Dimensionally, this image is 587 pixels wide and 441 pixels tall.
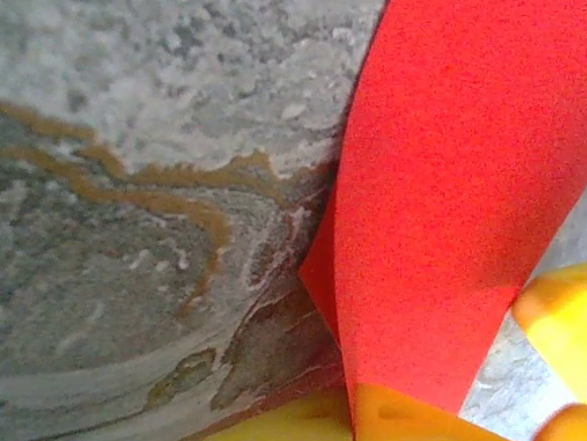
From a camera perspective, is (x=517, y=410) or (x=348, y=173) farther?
(x=517, y=410)

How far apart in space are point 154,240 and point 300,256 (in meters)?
0.023

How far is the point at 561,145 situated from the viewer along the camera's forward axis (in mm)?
110

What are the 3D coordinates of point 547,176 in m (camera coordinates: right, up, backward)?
(0.057, 0.010, -0.114)

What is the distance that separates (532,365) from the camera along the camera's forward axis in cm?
22.6

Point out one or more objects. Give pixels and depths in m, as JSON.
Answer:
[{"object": "red paper", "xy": [501, 161], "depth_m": 0.094}]

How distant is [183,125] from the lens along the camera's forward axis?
5.0 cm

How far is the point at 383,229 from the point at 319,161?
2.0cm

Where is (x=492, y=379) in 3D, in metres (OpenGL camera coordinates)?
(0.073, -0.058, -0.189)

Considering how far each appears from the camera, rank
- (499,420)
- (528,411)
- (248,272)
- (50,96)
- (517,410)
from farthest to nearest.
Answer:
(528,411), (517,410), (499,420), (248,272), (50,96)

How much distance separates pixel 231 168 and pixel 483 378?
0.503 feet

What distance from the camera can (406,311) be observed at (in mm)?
101

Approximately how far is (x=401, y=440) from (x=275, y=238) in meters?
0.032

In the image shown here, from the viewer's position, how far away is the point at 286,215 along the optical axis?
66 millimetres

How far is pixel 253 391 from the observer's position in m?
0.082

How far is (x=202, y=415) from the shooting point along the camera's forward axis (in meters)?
0.077

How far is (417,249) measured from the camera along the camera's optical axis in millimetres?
91

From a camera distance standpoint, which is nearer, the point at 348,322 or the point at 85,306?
the point at 85,306
